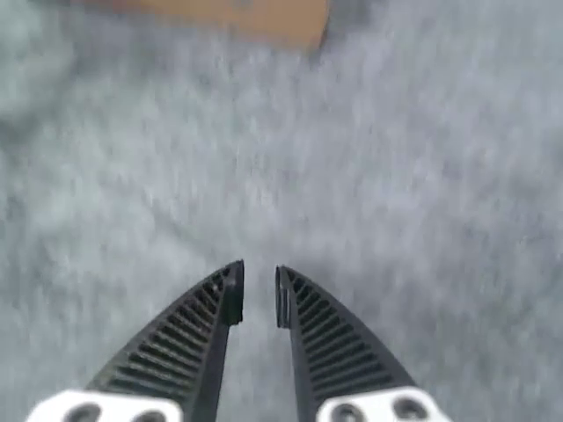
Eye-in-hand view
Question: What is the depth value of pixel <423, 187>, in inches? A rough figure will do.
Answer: 7

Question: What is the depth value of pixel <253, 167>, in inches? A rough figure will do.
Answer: 7

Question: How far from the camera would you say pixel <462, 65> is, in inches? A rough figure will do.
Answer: 8

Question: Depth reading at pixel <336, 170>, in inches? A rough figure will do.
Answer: 7

